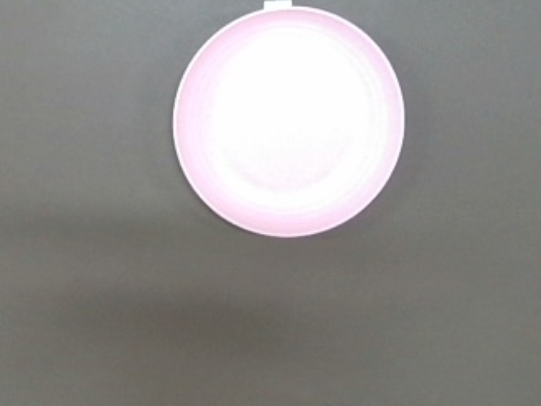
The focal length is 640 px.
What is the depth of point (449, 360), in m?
0.59
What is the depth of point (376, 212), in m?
0.58
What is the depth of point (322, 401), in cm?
60.3
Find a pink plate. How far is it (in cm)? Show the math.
Location: (289, 109)
Edge pixels: (185, 173), (391, 70)
Span in pixels = √((391 - 185)² + (173 - 70)²) = 230 px
True span ≈ 19.7 cm
Depth = focal length × true span / span in pixels = 640 × 19.7 / 230 = 54.8 cm
